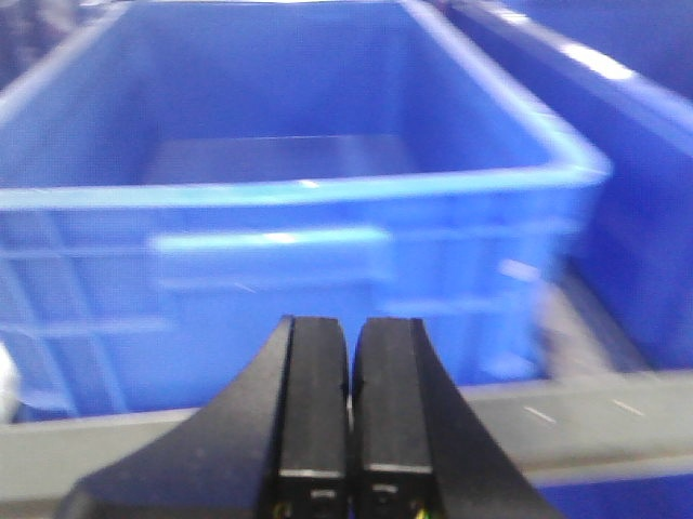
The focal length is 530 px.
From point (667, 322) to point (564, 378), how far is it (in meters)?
0.075

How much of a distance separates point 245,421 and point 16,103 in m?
0.321

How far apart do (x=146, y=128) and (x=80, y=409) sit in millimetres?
360

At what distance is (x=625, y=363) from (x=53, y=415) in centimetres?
36.1

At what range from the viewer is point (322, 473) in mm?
77

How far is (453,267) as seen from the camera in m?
0.282

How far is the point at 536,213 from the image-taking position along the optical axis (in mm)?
269

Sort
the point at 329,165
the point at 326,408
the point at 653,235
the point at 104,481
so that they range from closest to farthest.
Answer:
1. the point at 104,481
2. the point at 326,408
3. the point at 653,235
4. the point at 329,165

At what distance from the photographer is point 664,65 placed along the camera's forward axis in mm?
701

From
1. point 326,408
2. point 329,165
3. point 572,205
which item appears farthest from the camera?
point 329,165

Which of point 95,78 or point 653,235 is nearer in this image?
point 653,235

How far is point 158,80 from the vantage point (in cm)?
60.5

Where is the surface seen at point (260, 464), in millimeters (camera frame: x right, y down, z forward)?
(-9, 29, 69)

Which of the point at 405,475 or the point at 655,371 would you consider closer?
the point at 405,475

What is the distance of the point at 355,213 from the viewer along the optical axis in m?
0.257

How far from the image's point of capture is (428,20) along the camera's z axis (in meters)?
0.520

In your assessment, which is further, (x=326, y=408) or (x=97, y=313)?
(x=97, y=313)

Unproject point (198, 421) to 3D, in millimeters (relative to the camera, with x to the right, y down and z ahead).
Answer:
(-20, 28, 81)

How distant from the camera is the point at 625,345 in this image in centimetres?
36.7

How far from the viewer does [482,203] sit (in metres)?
0.262

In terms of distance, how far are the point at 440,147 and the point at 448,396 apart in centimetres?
41.2

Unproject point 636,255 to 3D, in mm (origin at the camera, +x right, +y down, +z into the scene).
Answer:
(203, 13, 363)

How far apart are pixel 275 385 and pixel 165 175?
52.7 cm
